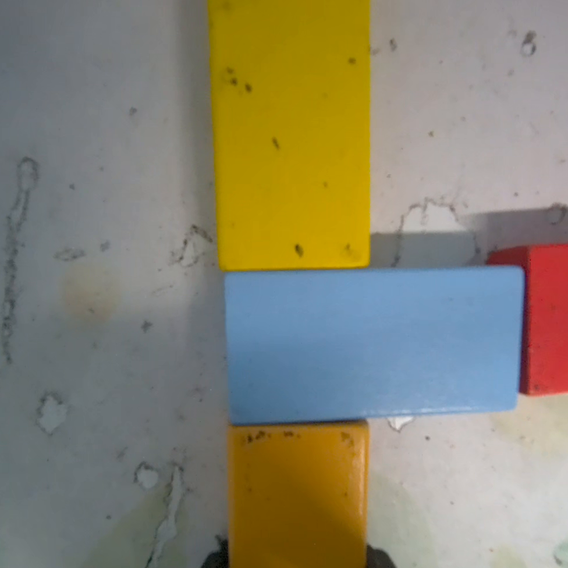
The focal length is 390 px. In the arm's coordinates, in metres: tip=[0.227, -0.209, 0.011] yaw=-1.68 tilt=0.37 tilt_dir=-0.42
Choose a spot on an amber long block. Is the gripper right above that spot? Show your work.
Amber long block: pixel (297, 486)
Where the gripper would land: (298, 547)
Gap right in the picture ~ -0.003 m
Gap up in the picture ~ 0.023 m
Picture right, in the arm's axes = (cos(yaw), sin(yaw)) = (cos(-1.68), sin(-1.68)) = (-0.109, -0.994)
Picture up, in the arm's axes = (-sin(yaw), cos(yaw)) = (0.994, -0.109)
Move = gap right * picture right + gap up * picture up = -0.003 * (-0.109, -0.994) + 0.023 * (0.994, -0.109) = (0.023, 0.000) m
Goal = tip + move = (0.227, -0.209) + (0.023, 0.000) = (0.250, -0.209) m
Distance to move = sqrt(0.023**2 + 0.000**2) = 0.023 m
Lined up (within 0.02 m)? 0.023 >= 0.02, so no
